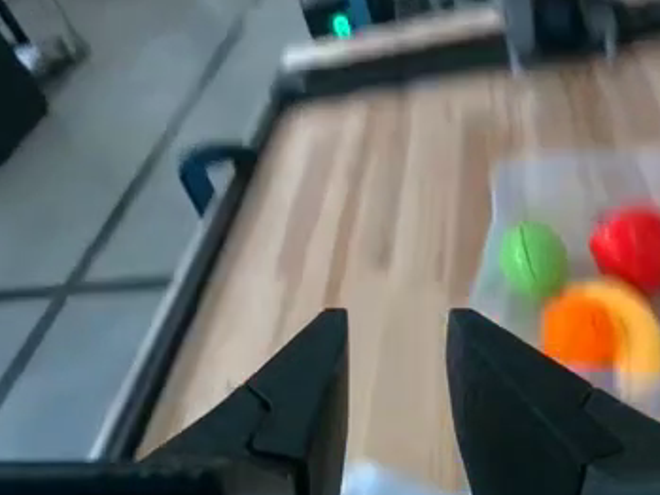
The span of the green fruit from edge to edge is 46 millimeters.
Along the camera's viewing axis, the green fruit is 445 millimeters out.
